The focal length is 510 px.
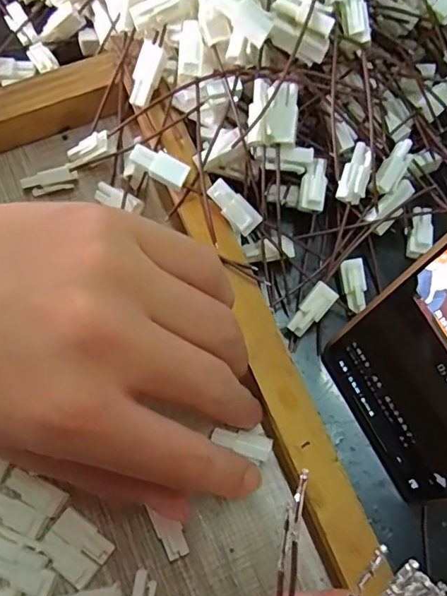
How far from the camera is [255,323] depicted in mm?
213

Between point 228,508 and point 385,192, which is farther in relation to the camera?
point 385,192

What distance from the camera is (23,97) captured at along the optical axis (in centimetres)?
25.2

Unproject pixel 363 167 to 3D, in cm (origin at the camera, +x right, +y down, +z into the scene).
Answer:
(6.2, -5.6, 23.1)

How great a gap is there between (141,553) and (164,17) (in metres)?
0.23

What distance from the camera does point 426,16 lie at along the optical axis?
256mm

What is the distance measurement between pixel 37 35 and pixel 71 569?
26.2 cm

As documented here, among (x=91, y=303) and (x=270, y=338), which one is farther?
(x=270, y=338)

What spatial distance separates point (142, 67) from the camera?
241mm

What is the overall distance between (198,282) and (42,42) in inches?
7.37

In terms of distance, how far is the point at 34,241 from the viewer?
0.507ft

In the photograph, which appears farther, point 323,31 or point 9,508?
point 323,31

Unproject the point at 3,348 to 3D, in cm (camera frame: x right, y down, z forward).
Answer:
(-6.0, 1.4, 13.9)

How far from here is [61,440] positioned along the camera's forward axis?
13.8 cm

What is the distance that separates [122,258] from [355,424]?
0.427 ft

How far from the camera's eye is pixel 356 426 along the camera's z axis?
22.0 cm

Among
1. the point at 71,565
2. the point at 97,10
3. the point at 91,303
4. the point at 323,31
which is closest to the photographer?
the point at 91,303

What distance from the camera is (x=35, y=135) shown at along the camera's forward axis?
261 mm

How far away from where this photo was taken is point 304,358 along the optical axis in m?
0.23

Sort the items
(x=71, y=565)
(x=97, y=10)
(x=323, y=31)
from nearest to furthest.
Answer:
1. (x=71, y=565)
2. (x=323, y=31)
3. (x=97, y=10)

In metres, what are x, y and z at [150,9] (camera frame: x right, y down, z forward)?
(-0.030, -0.119, 0.230)

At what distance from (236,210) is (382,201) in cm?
6.9
